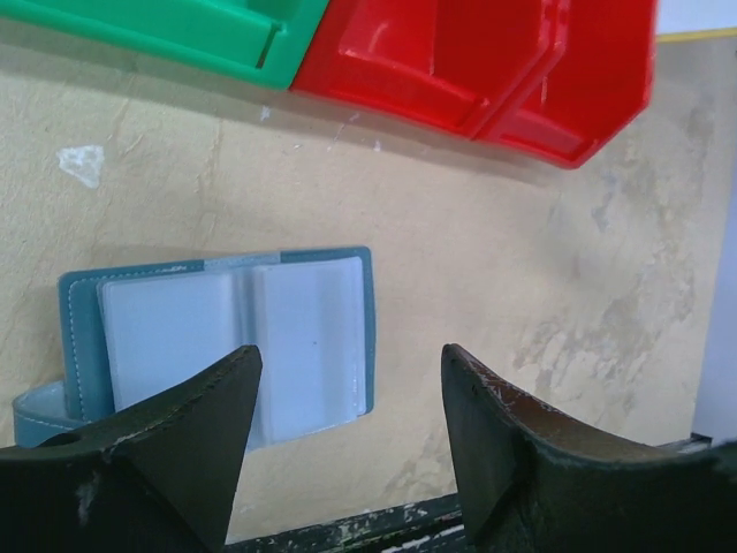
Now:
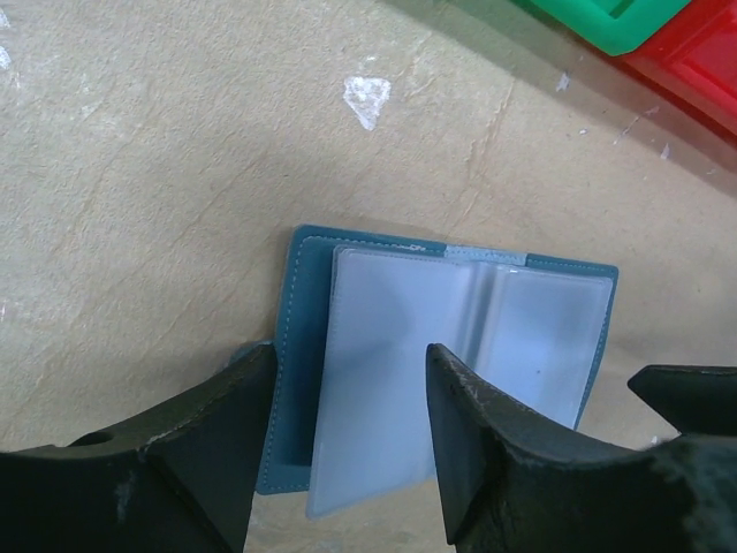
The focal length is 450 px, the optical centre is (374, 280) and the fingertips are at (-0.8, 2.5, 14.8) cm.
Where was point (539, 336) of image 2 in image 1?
[308, 315]
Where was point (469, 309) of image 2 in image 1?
[238, 308]
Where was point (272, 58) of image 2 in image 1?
out of view
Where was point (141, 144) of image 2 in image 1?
out of view
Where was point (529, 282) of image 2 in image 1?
[284, 276]
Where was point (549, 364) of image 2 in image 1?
[323, 335]
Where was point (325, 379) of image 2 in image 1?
[116, 400]
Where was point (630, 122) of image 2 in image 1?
[337, 130]
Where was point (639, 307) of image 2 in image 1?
[399, 269]
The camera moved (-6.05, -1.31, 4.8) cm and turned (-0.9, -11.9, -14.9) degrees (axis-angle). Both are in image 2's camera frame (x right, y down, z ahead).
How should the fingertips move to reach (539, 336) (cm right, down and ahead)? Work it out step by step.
In image 1: (308, 315)
Lens distortion: small
With the camera's turn undone = (308, 315) rotated by (0.9, 11.9, 14.9) degrees = (395, 302)
Shift in x = 395 - 539 = -144 px
Pixels from centre = 395 - 374 = 21 px
Depth = (focal length · move right - pixels from centre · move ahead) / shift = (450 · (-6.05) - 21 · 4.8) / (-144) = (-2722.5 - 100.8) / (-144) = -2823.3 / (-144) = 19.6 cm
Right of the camera = (x - centre x) · depth / focal length = (539 - 374) · 19.6 / 450 = 7.2 cm
Down from the camera = (y - centre y) · depth / focal length = (336 - 280) · 19.6 / 450 = 2.4 cm
Offset = (right, down, depth) - fingertips = (7.2, 2.4, 19.6) - (-0.8, 2.5, 14.8) = (8.0, -0.1, 4.8) cm
Is that point where the fingertips would close? no
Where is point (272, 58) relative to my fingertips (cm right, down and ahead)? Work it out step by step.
In image 1: out of view, so can't triangulate
Depth by eye ≈ 13.7 cm
Right of the camera = (x - centre x) · depth / focal length = (272 - 374) · 13.7 / 450 = -3.1 cm
Down from the camera = (y - centre y) · depth / focal length = (58 - 280) · 13.7 / 450 = -6.8 cm
Offset = (right, down, depth) - fingertips = (-3.1, -6.8, 13.7) - (-0.8, 2.5, 14.8) = (-2.3, -9.3, -1.1) cm
Is that point where the fingertips would close? no
